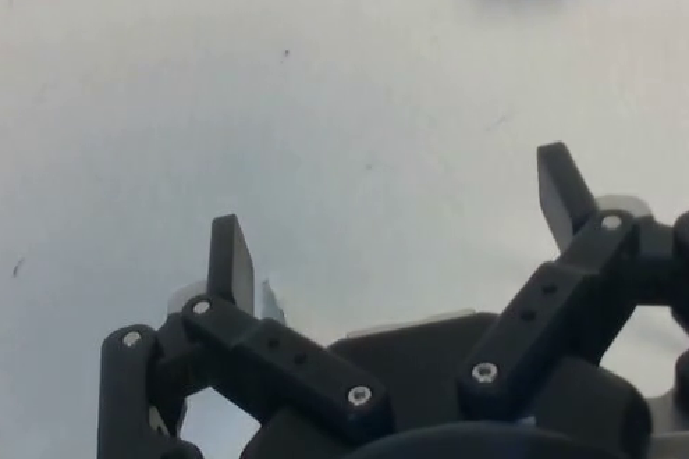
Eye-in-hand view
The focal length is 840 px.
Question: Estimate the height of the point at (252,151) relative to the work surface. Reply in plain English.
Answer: Measured up from the work surface, the point at (252,151) is at 0.0 cm.

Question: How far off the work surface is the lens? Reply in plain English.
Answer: The camera is 42.0 cm above the work surface.

